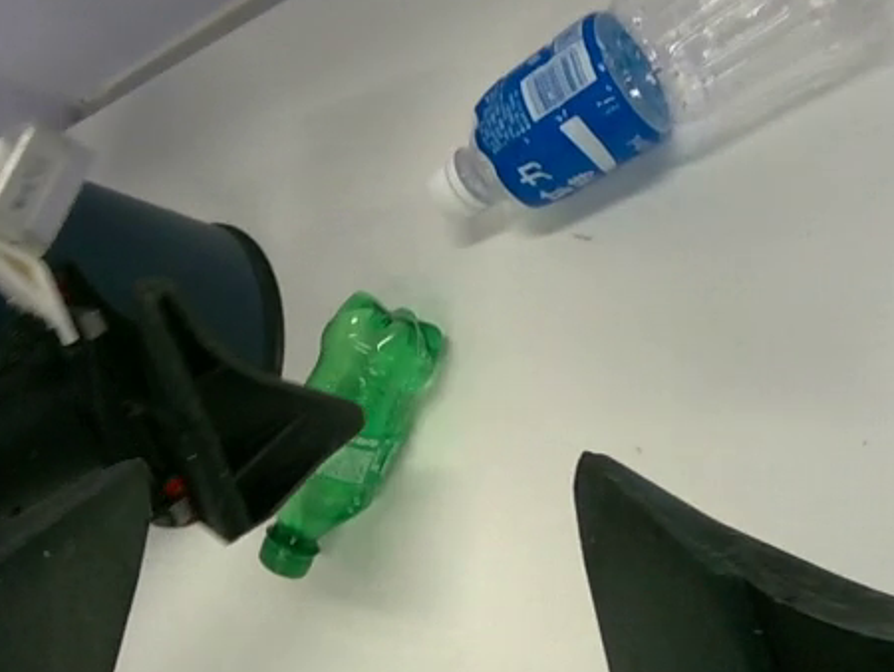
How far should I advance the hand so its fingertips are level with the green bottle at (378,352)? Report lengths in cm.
18.0 centimetres
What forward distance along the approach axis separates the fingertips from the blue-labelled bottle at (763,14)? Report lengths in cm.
22.0 centimetres
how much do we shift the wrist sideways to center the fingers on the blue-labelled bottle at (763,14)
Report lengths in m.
0.153 metres to the right
